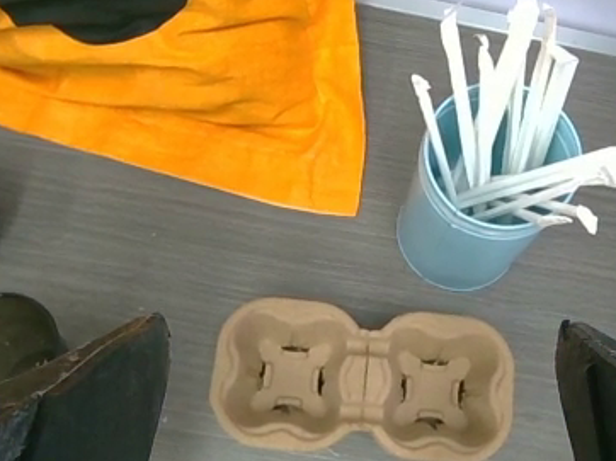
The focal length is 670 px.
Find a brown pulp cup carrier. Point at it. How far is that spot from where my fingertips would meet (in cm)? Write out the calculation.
Where the fingertips would meet: pixel (359, 336), depth: about 14.9 cm
Brown pulp cup carrier: pixel (303, 376), depth: about 51.0 cm
Forward = object depth - fingertip depth = 51.0 - 14.9 = 36.1 cm
Right of the fingertips: about -4.9 cm
Down from the fingertips: about 7.4 cm
Total distance = sqrt(forward^2 + right^2 + down^2) = sqrt(36.1^2 + (-4.9)^2 + 7.4^2) = 37.2 cm
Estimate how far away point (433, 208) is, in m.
0.440
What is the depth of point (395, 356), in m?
0.499
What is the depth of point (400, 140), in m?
0.602
